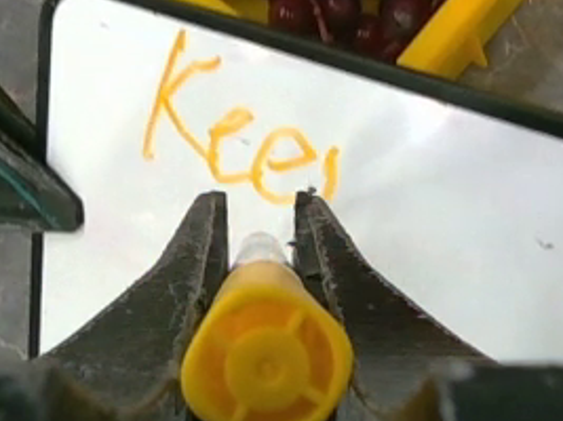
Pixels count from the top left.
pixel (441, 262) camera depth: 22 centimetres
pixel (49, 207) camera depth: 29 centimetres
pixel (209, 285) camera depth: 11 centimetres
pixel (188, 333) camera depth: 9 centimetres
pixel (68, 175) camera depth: 29 centimetres
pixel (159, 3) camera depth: 25 centimetres
